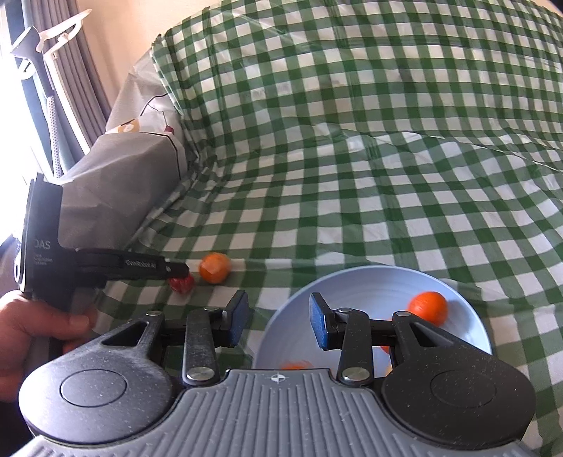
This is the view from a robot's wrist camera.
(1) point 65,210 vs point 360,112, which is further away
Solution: Point 360,112.
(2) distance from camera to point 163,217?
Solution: 44.8 centimetres.
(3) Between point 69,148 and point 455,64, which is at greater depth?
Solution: Point 69,148.
